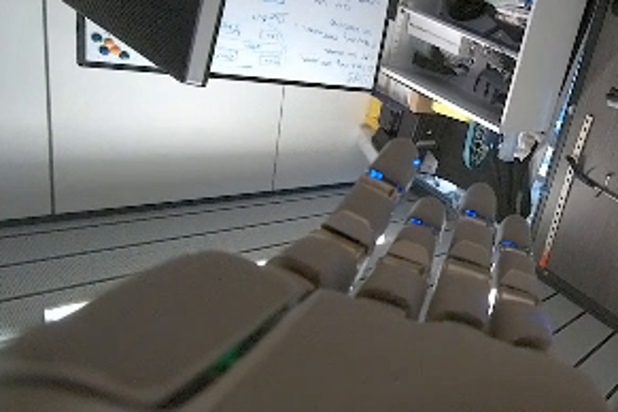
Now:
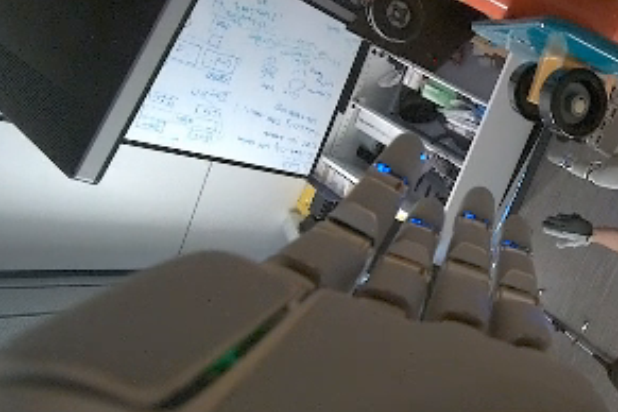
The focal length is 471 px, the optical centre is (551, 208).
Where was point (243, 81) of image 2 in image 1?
[296, 0]
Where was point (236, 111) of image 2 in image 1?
[296, 31]
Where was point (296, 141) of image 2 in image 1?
[355, 55]
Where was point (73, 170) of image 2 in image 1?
[183, 76]
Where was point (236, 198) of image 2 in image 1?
[313, 119]
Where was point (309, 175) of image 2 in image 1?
[372, 88]
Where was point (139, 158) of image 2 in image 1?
[222, 87]
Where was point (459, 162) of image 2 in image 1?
[515, 53]
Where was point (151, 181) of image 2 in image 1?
[237, 110]
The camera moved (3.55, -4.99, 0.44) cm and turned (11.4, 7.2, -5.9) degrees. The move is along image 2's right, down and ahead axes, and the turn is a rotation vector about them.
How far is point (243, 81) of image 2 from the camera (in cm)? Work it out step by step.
In image 1: (296, 0)
Lens distortion: small, but non-square pixels can throw off triangulation
Depth: about 198.8 cm
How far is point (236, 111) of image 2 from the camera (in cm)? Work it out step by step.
In image 1: (296, 31)
Lens distortion: small, but non-square pixels can throw off triangulation
Depth: about 202.2 cm
